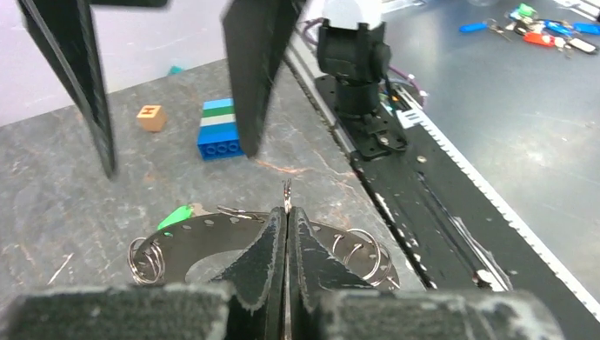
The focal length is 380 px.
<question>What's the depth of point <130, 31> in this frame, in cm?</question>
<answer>Roughly 66.8 cm</answer>
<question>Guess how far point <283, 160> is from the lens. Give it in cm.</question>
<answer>Roughly 52.0 cm</answer>
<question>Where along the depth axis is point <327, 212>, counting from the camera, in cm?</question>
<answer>Roughly 45.4 cm</answer>
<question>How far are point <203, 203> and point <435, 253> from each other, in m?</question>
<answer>Roughly 0.285 m</answer>
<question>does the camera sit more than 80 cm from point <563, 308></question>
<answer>No</answer>
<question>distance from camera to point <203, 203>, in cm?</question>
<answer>Roughly 48.6 cm</answer>
